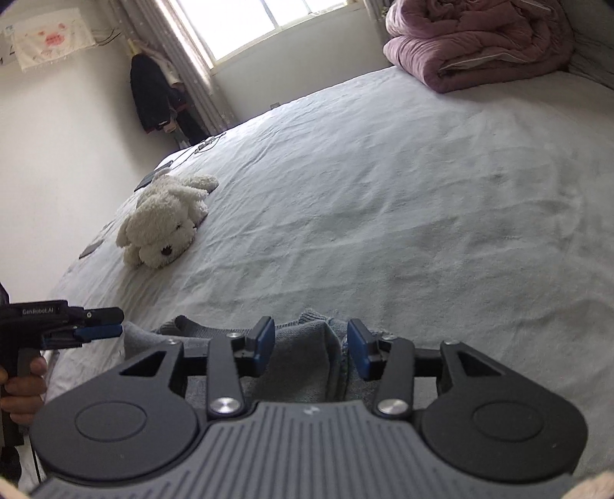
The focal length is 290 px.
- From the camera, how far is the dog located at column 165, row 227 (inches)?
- Around 17.4 in.
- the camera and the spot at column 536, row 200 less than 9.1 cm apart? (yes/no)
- No.
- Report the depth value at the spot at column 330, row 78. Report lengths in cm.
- Around 199.6 cm.
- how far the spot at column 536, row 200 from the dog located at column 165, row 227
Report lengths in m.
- Around 0.524 m.
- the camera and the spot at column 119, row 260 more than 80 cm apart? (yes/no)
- No.
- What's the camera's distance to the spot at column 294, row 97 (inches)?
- Around 85.4 in.
